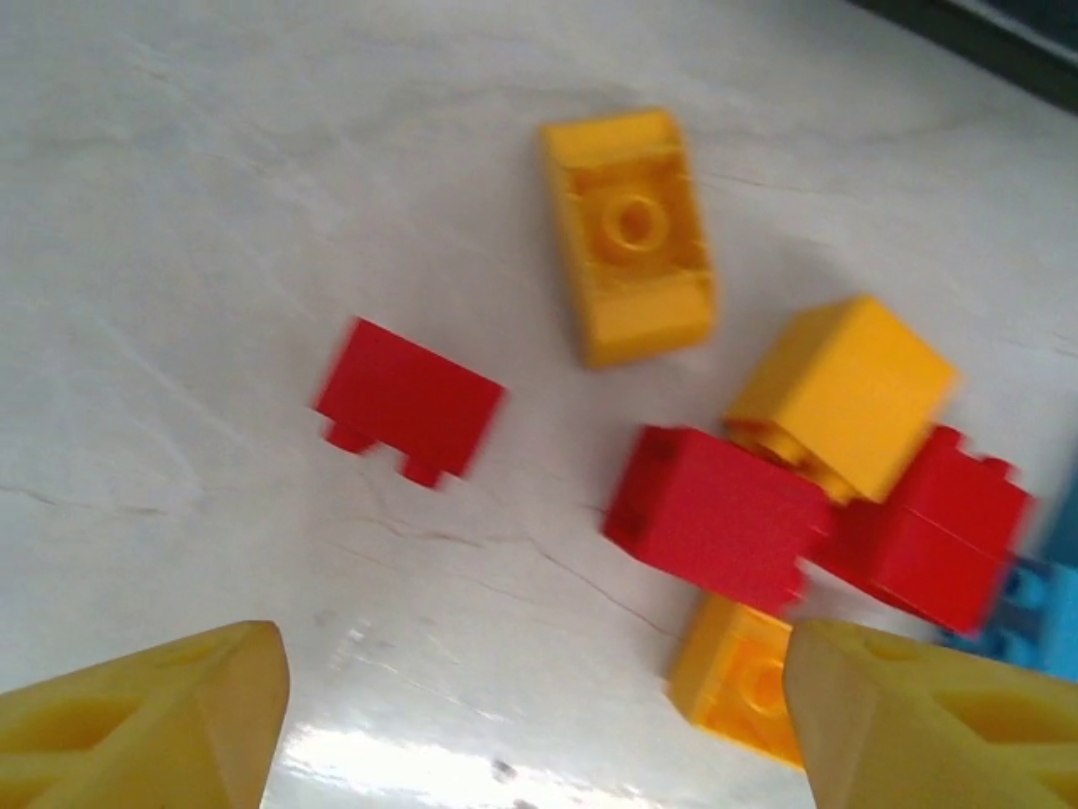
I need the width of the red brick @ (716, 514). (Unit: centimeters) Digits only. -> 3.2
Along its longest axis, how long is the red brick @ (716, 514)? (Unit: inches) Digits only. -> 1.9
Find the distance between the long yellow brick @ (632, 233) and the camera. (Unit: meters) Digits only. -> 0.161
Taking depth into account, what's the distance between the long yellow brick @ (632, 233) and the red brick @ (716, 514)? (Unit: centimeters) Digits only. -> 7.0
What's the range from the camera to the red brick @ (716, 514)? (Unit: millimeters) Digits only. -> 147
